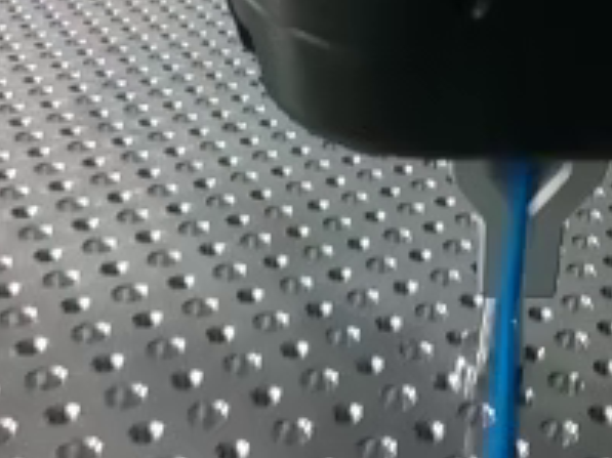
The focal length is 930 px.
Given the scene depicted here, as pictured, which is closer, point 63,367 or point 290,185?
point 63,367

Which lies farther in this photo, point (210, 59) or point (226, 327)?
point (210, 59)

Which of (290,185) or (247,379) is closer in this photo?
(247,379)

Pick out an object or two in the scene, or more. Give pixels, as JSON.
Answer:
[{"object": "blue cable", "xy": [499, 416]}]

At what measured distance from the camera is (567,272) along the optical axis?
28.2cm

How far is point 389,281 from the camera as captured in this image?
0.900 ft

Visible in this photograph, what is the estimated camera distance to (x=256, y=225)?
302mm

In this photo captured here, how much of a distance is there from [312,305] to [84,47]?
0.755 feet

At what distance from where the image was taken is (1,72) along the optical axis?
16.17 inches

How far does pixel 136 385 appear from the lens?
23.1cm

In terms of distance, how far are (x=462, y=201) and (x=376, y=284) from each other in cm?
6.5

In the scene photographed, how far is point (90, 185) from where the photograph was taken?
1.057ft

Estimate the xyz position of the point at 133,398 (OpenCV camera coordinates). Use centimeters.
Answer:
(-4.0, 4.0, 22.9)

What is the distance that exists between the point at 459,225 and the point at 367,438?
111 mm

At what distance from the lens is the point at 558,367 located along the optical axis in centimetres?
23.9

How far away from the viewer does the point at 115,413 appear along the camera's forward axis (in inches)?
8.71

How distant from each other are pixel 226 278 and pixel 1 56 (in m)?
0.200

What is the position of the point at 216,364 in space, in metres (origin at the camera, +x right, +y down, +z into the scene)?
(-0.022, 0.034, 0.238)
